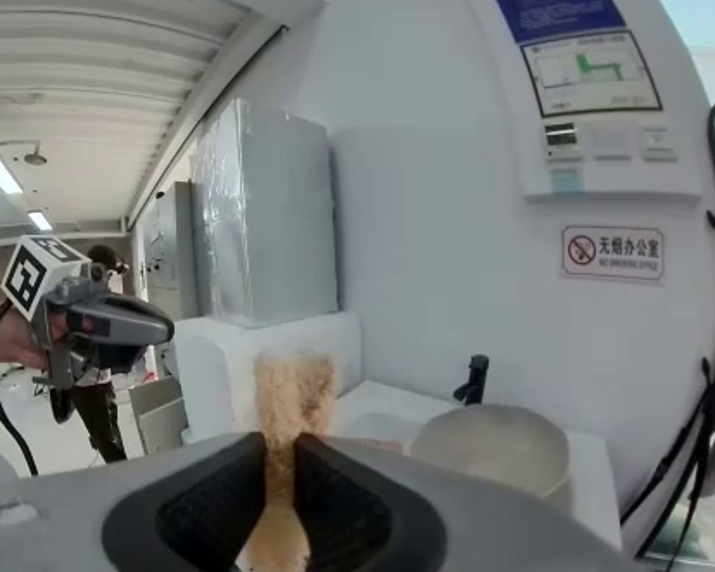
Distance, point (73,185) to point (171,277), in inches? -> I get 132.2 inches.
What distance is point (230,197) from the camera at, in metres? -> Point (230,197) sits about 0.674 metres away.
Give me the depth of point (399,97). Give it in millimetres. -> About 763 millimetres from the camera.
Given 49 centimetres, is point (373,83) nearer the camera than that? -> no
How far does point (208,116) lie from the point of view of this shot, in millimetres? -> Maybe 1578 millimetres.
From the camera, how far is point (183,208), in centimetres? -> 86.4 centimetres from the camera.
